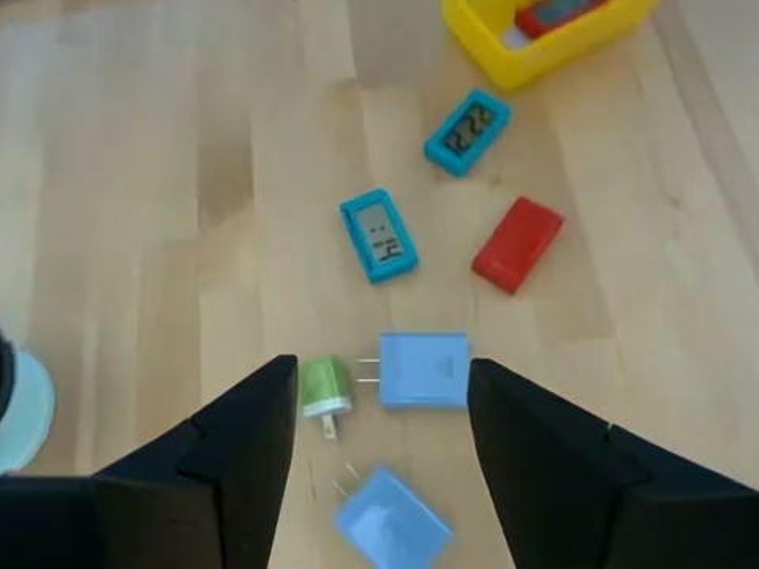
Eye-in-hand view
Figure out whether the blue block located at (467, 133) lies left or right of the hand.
right
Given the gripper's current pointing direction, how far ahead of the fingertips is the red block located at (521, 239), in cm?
23.8
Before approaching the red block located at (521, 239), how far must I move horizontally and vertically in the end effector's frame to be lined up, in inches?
4.5 to the right / 1.2 down
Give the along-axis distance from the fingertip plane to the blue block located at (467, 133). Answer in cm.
30.1
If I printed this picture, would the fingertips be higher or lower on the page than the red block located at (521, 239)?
lower
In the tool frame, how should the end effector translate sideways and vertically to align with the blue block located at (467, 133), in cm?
8.8 to the right / 3.5 up
